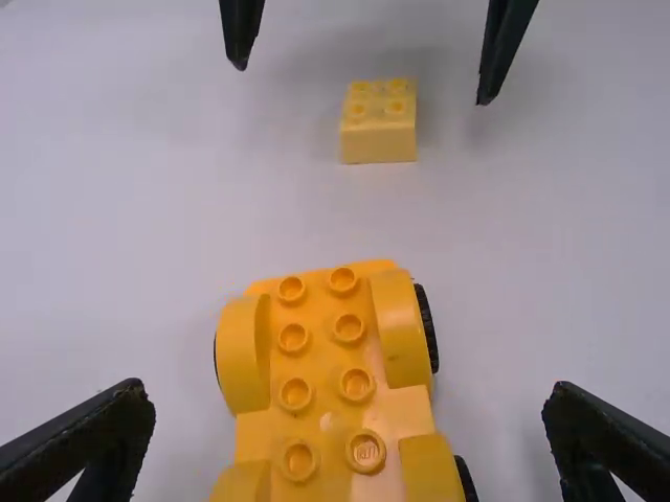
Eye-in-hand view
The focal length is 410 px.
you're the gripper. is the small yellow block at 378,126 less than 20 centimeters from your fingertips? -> yes
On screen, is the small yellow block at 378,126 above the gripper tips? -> yes
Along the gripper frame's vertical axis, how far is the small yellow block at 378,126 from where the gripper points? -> up 4.6 centimeters
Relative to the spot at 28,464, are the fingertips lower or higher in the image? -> higher
